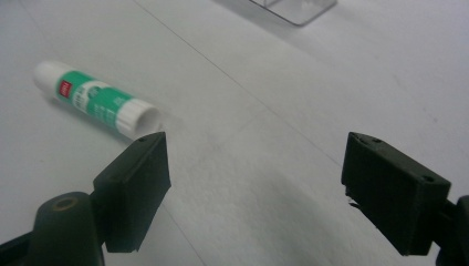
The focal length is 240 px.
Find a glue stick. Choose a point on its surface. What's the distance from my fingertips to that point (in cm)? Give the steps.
Where the fingertips would meet: at (253, 146), depth: about 11.2 cm
Glue stick: at (126, 113), depth: about 14.4 cm
Forward = object depth - fingertip depth = 14.4 - 11.2 = 3.2 cm
Right of the fingertips: about -7.3 cm
Down from the fingertips: about -1.8 cm
Total distance = sqrt(forward^2 + right^2 + down^2) = sqrt(3.2^2 + (-7.3)^2 + (-1.8)^2) = 8.2 cm
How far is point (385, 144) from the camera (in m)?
0.08
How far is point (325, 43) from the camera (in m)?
0.20
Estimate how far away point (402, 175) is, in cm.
6.8
